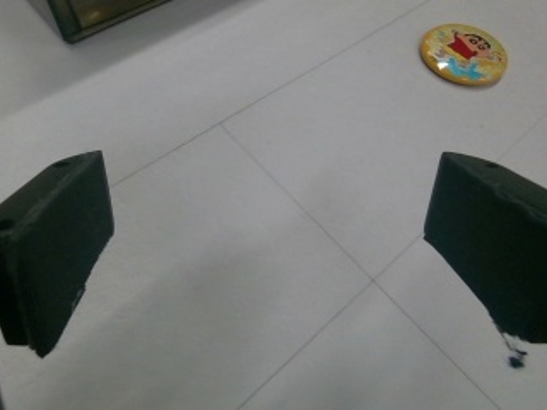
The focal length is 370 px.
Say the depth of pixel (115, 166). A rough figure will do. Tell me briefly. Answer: Looks like 6 inches.
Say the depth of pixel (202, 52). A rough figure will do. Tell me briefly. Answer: Looks like 7 inches.
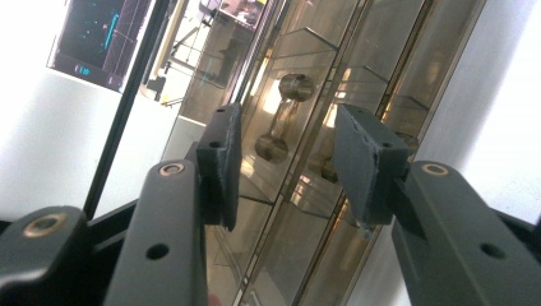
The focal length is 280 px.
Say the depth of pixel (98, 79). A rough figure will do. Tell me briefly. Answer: Looks like 44 inches.
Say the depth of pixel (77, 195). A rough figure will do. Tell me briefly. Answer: Looks like 47 inches.
